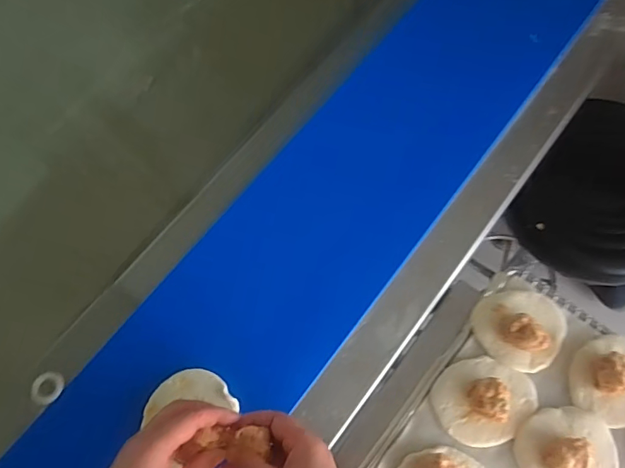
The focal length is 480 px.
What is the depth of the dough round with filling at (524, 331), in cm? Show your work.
Opposite edges: (471, 330), (566, 330)
True span ≈ 10.2 cm
Span in pixels = 566 - 471 = 95 px
Depth = focal length * true span / span in pixels = 480 * 10.2 / 95 = 51.5 cm
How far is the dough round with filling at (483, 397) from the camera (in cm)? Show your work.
Opposite edges: (429, 402), (537, 402)
True span ≈ 11.2 cm
Span in pixels = 537 - 429 = 108 px
Depth = focal length * true span / span in pixels = 480 * 11.2 / 108 = 49.8 cm
